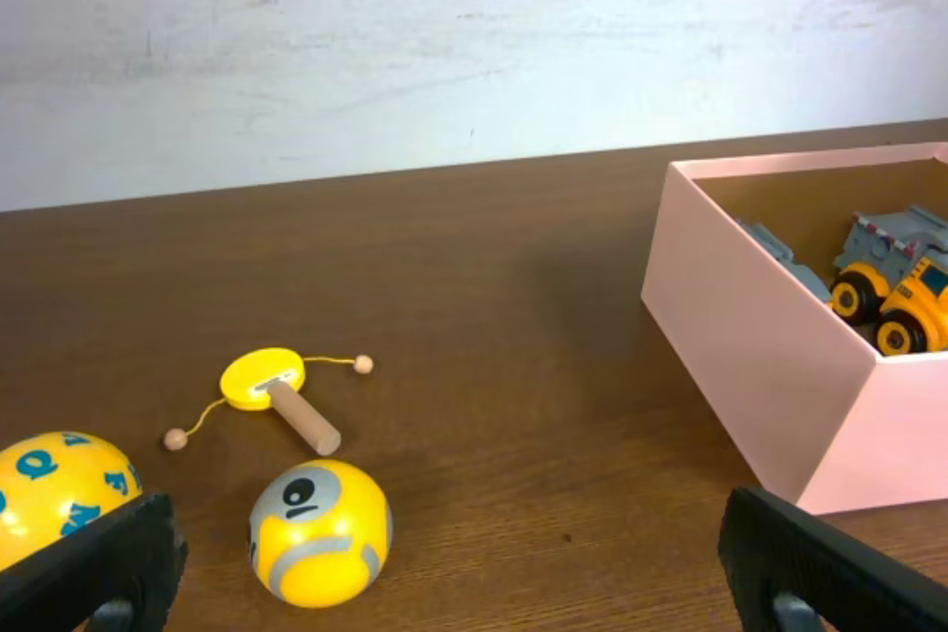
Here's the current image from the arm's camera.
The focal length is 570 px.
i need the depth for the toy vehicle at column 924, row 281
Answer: Its depth is about 32.4cm.
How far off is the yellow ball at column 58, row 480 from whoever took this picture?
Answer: The depth is 22.3cm.
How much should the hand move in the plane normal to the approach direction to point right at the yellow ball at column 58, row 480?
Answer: Go 15.7cm to the left and 8.4cm down.
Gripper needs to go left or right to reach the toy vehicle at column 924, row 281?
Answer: Going by the photo, right.
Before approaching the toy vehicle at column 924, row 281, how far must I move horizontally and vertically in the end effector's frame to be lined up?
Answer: Shift 26.9cm to the right and 5.2cm down.
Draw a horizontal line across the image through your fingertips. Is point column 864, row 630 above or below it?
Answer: Point column 864, row 630 appears below the fingertips in the image.
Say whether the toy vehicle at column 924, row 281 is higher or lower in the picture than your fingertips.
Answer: In the picture, the toy vehicle at column 924, row 281 appears higher than the fingertips.
